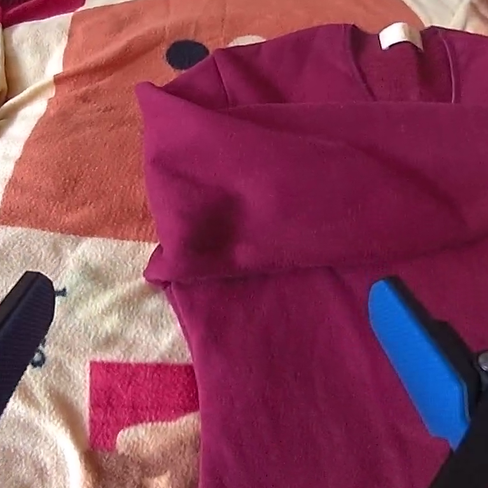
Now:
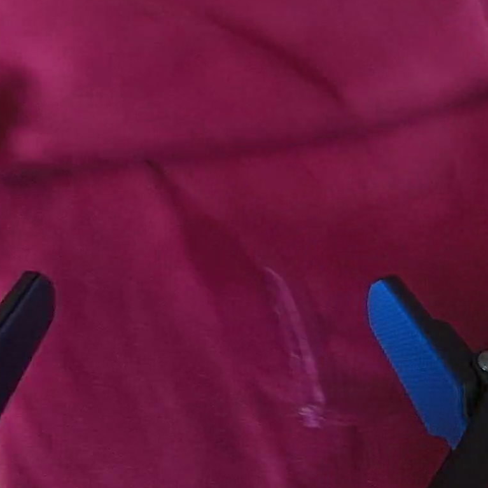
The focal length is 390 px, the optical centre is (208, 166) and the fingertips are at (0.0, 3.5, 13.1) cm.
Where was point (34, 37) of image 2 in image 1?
[241, 170]
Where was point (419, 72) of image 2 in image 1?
out of view
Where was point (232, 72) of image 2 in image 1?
[387, 199]
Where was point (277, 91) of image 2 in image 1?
[418, 213]
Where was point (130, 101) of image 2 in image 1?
[316, 223]
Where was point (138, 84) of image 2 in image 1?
[322, 210]
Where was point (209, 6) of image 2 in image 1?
[362, 139]
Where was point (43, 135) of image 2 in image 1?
[252, 248]
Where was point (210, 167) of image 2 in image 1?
[370, 271]
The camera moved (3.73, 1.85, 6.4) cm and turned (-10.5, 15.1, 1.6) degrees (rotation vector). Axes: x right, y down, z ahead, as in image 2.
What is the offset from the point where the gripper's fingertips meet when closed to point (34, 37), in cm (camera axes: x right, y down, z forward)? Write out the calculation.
In image 1: (241, 170)
Lens distortion: too large to triangulate
Estimated depth ≈ 15.9 cm
Right of the camera ≈ -8.0 cm
Down from the camera ≈ -5.9 cm
Offset = (right, down, depth) - fingertips = (-8.0, -5.9, 15.9) - (0.0, 3.5, 13.1) = (-8.0, -9.4, 2.8) cm
Would closing now pinch that exact spot? no
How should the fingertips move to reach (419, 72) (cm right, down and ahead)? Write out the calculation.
In image 1: out of view, so can't triangulate
Estimated depth ≈ 20.5 cm
Right of the camera ≈ 12.7 cm
Down from the camera ≈ -5.6 cm
Offset = (right, down, depth) - fingertips = (12.7, -5.6, 20.5) - (0.0, 3.5, 13.1) = (12.7, -9.1, 7.4) cm
Would closing now pinch that exact spot? no
